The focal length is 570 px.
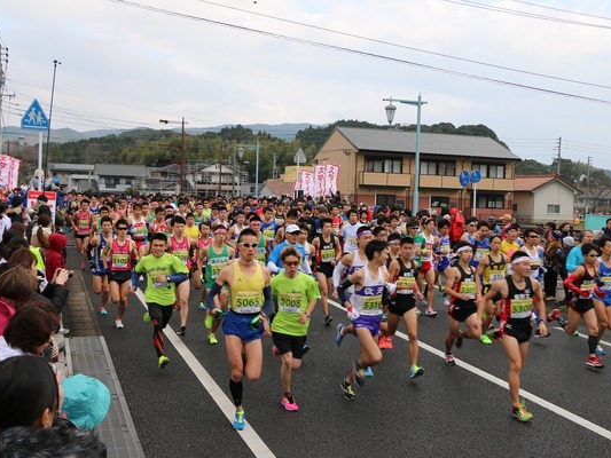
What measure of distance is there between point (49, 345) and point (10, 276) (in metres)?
0.69

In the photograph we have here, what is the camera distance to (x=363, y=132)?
52.1m

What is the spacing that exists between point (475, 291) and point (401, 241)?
52.5 inches

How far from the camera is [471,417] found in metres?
6.20

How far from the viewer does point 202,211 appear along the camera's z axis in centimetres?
1747

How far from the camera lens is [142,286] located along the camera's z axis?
1414 cm

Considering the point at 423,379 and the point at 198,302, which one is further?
the point at 198,302

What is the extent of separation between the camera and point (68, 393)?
9.79ft

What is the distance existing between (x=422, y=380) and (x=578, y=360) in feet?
9.57

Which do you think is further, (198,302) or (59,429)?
(198,302)

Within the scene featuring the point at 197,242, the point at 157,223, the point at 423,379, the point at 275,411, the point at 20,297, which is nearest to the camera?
the point at 20,297

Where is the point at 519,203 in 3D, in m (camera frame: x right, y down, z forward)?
(20.40, -2.45, 54.00)

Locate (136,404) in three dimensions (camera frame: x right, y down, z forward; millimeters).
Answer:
(-1891, 1974, 6327)

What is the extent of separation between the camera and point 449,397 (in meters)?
6.84

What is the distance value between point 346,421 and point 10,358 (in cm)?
436

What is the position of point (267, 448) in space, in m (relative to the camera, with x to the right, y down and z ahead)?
(-0.35, 2.06, 5.30)

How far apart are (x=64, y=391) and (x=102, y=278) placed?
8.58m

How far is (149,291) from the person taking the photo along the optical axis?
815cm

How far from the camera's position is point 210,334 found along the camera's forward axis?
9.13 metres

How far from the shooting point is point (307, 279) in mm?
6684

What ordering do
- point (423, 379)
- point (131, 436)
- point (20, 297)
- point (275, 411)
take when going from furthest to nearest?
point (423, 379)
point (275, 411)
point (131, 436)
point (20, 297)

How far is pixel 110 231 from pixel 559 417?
8717 millimetres
